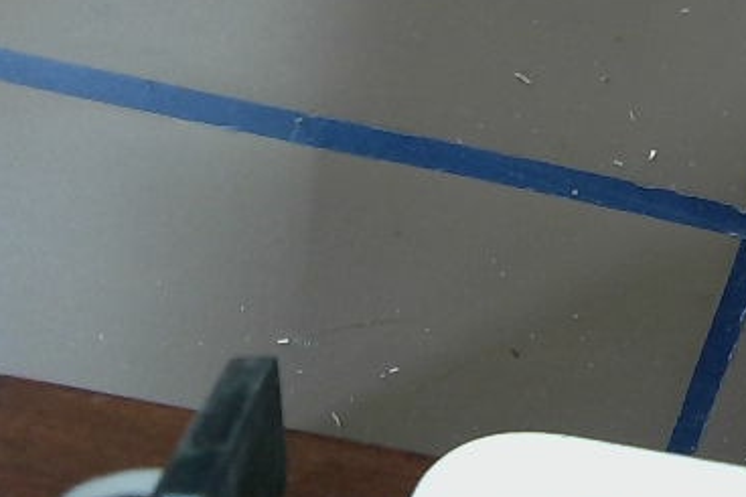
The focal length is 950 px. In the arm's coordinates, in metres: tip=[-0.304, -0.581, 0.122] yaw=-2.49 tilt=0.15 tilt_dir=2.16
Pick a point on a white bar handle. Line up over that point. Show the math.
White bar handle: pixel (524, 479)
Spot straight below the gripper: (549, 119)
Error right in the image ≈ -0.007 m
Error up in the image ≈ -0.019 m
Image right, in the arm's axes = (cos(yaw), sin(yaw)) = (cos(-2.49), sin(-2.49)) = (-0.795, -0.606)
Image up, in the arm's axes = (-sin(yaw), cos(yaw)) = (0.606, -0.795)
Move = error right × image right + error up × image up = -0.007 × (-0.795, -0.606) + (-0.019) × (0.606, -0.795) = (-0.006, 0.019) m
New position = tip + move = (-0.304, -0.581) + (-0.006, 0.019) = (-0.310, -0.562) m
Length of the move = √((-0.006)² + 0.019²) = 0.01992 m
Already lined up (within 0.02 m)? 0.01992 < 0.02, so yes
